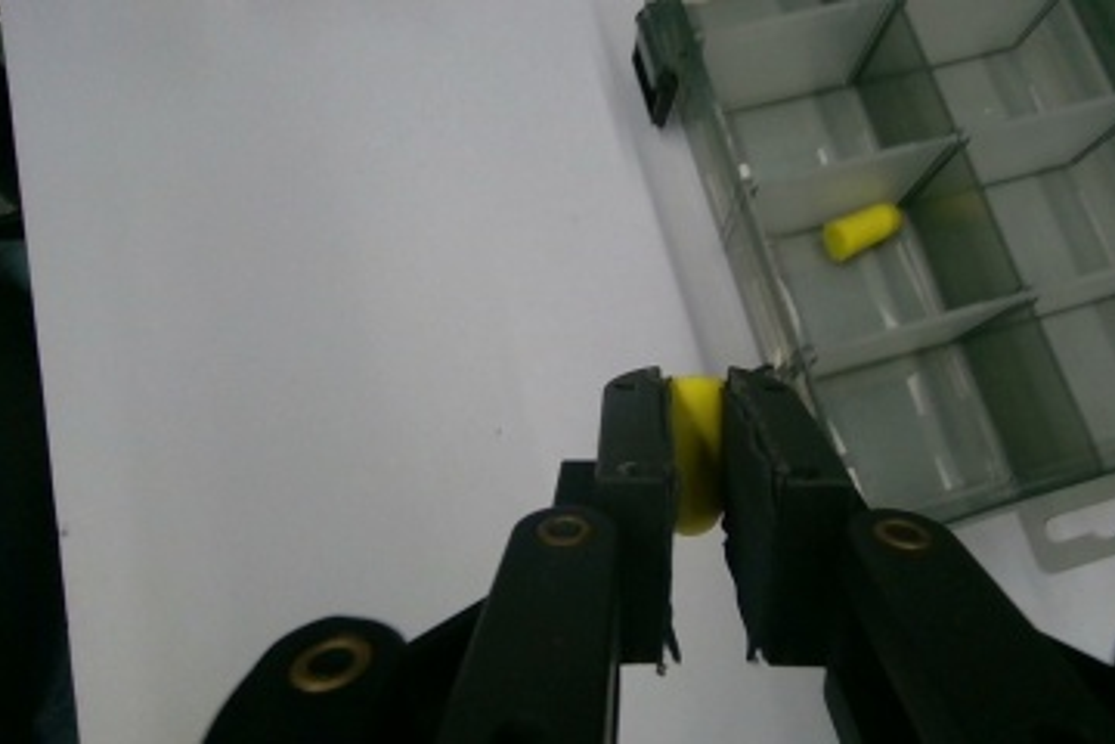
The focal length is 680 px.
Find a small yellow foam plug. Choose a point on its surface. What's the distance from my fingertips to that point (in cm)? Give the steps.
Where the fingertips would meet: at (677, 411), depth ≈ 11.2 cm
Small yellow foam plug: at (695, 392), depth ≈ 9.0 cm
Forward = object depth − fingertip depth = 9.0 − 11.2 = -2.2 cm
Right of the fingertips ≈ 0.1 cm
Down from the fingertips ≈ -0.4 cm
Distance = √(forward² + right² + down²) = √((-2.2)² + 0.1² + (-0.4)²) = 2.2 cm
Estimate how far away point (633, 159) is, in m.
0.228
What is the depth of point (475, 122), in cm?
23.0
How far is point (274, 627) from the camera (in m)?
0.192
